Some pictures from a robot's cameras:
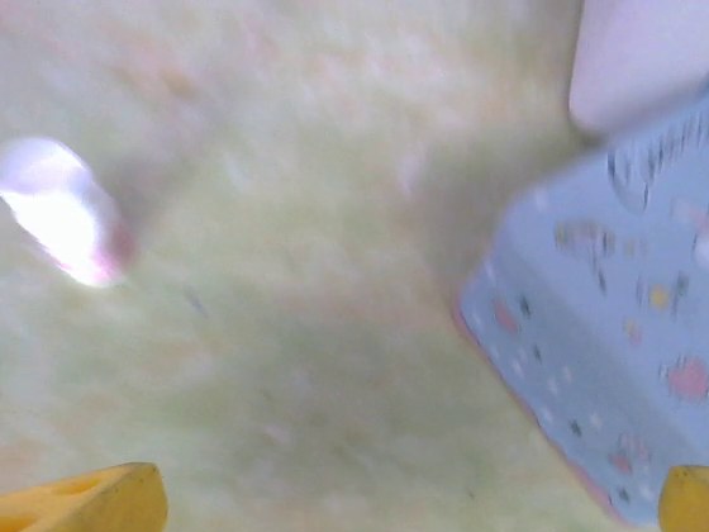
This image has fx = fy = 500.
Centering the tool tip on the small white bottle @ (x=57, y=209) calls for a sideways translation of 0.119 metres left.
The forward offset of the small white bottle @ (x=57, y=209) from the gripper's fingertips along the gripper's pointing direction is 0.088 metres.
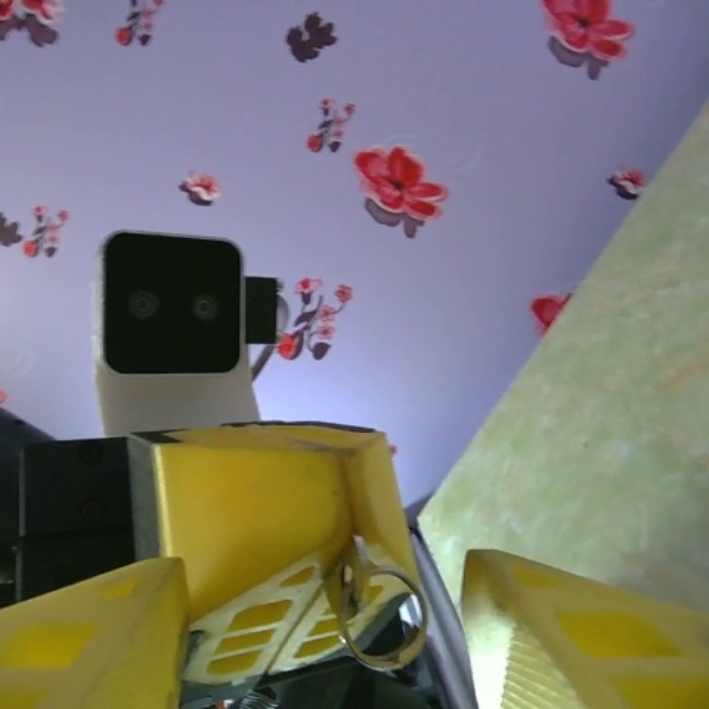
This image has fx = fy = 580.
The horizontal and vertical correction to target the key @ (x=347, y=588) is 0.004 metres right and 0.001 metres down.
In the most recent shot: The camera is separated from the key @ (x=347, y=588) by 0.092 metres.
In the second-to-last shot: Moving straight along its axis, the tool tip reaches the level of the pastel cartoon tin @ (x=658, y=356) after 0.059 metres.
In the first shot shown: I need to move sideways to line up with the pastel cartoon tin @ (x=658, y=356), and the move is 0.077 metres right.
